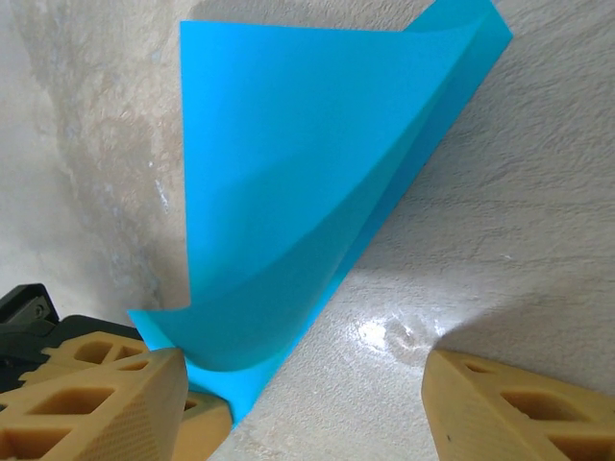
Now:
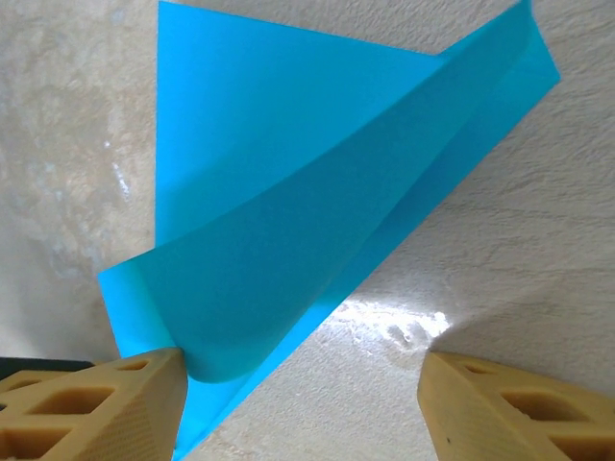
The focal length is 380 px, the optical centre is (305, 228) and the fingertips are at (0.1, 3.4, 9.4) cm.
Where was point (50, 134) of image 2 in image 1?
[108, 159]
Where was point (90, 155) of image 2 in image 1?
[138, 174]
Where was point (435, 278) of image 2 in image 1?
[429, 272]
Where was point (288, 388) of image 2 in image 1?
[307, 386]
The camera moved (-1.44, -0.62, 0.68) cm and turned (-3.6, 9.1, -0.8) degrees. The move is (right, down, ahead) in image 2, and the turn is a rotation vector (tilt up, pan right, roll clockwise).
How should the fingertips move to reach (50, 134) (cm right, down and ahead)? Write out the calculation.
Same point in image 1: (108, 159)
Lens distortion: small
With the camera's turn undone = (108, 159) rotated by (3.6, -9.1, 0.8) degrees = (21, 122)
Parallax in x = 21 - 50 = -29 px
Pixels from centre = 21 - 305 = -284 px
Depth = (focal length × move right - pixels from centre × move ahead) / parallax = (380 × (-1.44) - (-284) × 0.68) / (-29) = (-547.2 - (-193.12)) / (-29) = -354.08 / (-29) = 12.2 cm
Right of the camera = (x - centre x) × depth / focal length = (50 - 305) × 12.2 / 380 = -8.2 cm
Down from the camera = (y - centre y) × depth / focal length = (134 - 228) × 12.2 / 380 = -3.0 cm
Offset = (right, down, depth) - fingertips = (-8.2, -3.0, 12.2) - (0.1, 3.4, 9.4) = (-8.3, -6.4, 2.8) cm
Would closing now pinch that exact spot? no
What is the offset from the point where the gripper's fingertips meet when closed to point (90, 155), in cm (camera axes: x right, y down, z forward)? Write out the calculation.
Same point in image 1: (138, 174)
Lens distortion: small
With the camera's turn undone = (138, 174) rotated by (3.6, -9.1, 0.8) degrees = (58, 140)
Parallax in x = 58 - 90 = -32 px
Pixels from centre = 58 - 305 = -247 px
Depth = (focal length × move right - pixels from centre × move ahead) / parallax = (380 × (-1.44) - (-247) × 0.68) / (-32) = (-547.2 - (-167.96)) / (-32) = -379.24 / (-32) = 11.9 cm
Right of the camera = (x - centre x) × depth / focal length = (90 - 305) × 11.9 / 380 = -6.7 cm
Down from the camera = (y - centre y) × depth / focal length = (155 - 228) × 11.9 / 380 = -2.3 cm
Offset = (right, down, depth) - fingertips = (-6.7, -2.3, 11.9) - (0.1, 3.4, 9.4) = (-6.8, -5.7, 2.5) cm
Would closing now pinch that exact spot? no
